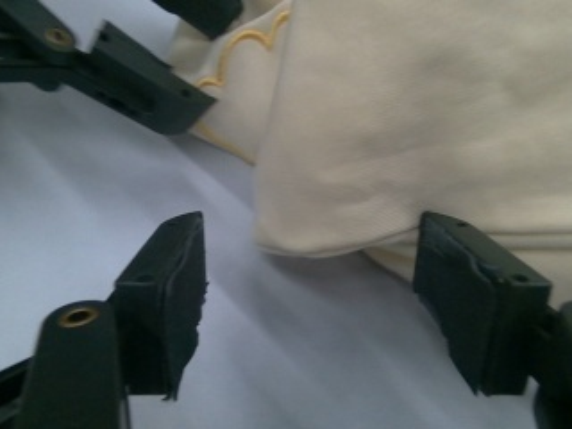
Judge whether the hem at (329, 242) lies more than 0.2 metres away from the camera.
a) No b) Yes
a)
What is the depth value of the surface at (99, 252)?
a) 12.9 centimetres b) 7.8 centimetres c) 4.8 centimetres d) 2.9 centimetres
a)
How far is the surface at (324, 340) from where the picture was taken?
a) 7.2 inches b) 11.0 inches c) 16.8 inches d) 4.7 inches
d)
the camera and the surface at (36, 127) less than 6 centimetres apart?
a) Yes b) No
b)
